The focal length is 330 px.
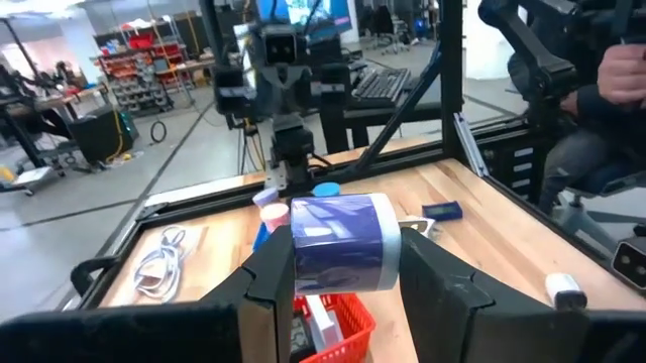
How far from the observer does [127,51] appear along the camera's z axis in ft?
13.88

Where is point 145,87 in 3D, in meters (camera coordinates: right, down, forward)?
(-2.477, -1.341, 4.462)

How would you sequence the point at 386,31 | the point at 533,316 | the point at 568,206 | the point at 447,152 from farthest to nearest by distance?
the point at 386,31 > the point at 568,206 > the point at 447,152 > the point at 533,316

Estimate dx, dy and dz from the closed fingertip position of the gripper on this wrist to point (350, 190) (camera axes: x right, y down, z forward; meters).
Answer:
(0.043, -0.007, 0.598)

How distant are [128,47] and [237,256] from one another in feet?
15.69

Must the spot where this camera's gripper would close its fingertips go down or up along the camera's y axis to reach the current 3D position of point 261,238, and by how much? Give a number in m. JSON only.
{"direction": "down", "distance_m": 0.066}

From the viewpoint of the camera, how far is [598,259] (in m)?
0.42

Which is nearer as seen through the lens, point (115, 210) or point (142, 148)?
point (115, 210)

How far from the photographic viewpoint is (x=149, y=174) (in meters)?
3.25

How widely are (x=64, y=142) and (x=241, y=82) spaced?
4492mm

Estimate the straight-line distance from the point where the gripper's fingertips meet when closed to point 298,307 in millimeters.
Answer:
37

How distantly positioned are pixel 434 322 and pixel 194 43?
514.6cm

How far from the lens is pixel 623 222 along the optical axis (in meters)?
1.47

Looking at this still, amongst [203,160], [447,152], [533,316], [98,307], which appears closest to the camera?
[533,316]

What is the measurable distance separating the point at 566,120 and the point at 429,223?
509 millimetres

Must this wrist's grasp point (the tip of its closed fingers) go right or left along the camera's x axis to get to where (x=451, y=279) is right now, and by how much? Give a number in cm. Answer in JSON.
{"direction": "right", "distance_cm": 1.7}

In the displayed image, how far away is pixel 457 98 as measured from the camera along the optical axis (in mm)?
698

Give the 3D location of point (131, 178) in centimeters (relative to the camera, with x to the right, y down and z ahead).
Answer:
(-193.1, -5.6, 322.8)

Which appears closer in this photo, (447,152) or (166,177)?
(447,152)

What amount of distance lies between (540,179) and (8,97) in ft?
14.37

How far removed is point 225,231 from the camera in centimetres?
64.9

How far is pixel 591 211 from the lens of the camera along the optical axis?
5.105 feet

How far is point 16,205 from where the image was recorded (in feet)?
10.35

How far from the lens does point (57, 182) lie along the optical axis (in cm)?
353.5

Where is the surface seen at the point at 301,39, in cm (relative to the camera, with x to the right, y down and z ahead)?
(-3.4, -20.1, 45.2)

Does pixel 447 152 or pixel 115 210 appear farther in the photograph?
pixel 115 210

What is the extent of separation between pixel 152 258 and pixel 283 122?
35.0 cm
